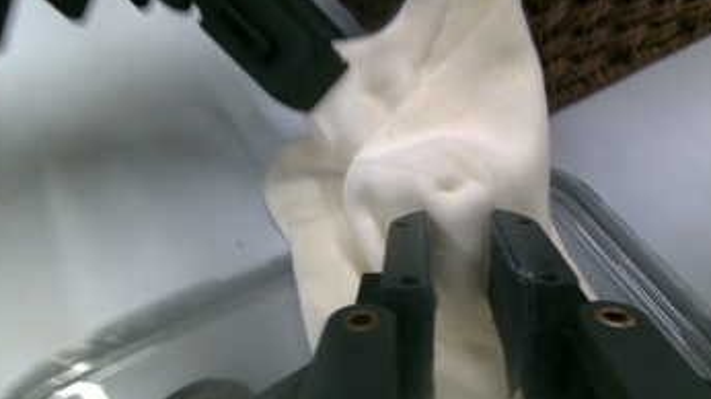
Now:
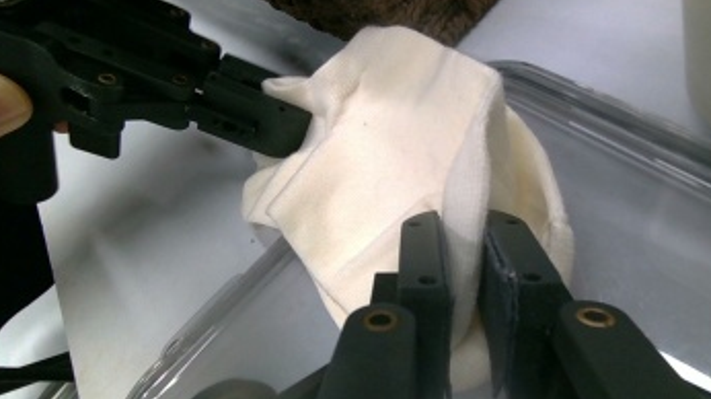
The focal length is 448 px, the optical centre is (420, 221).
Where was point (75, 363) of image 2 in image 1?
out of view
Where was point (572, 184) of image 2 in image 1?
hidden
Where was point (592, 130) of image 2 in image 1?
[630, 280]
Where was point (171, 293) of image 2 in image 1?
[125, 265]
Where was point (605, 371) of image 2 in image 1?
on the gripper
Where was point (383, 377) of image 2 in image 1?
on the gripper
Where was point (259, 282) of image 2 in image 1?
[236, 297]
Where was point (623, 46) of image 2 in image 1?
[675, 207]
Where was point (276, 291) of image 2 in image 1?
[252, 314]
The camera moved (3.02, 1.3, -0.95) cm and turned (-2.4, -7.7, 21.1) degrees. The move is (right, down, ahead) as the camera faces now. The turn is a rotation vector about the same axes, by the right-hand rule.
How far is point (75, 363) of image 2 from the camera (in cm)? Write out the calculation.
Same point in image 1: out of view, so can't triangulate
Depth ~ 19.3 cm
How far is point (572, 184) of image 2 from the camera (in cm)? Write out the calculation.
Same point in image 1: hidden, so can't triangulate
Depth ~ 13.1 cm
